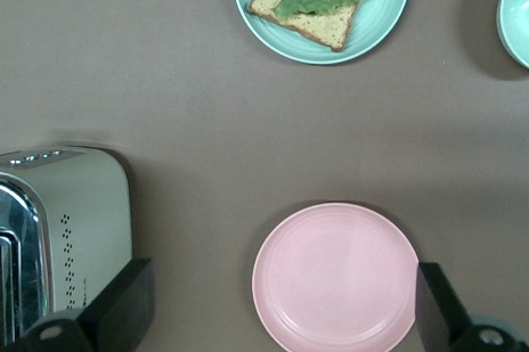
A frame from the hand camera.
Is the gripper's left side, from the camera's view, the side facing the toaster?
Yes.

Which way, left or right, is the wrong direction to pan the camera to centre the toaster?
Right.

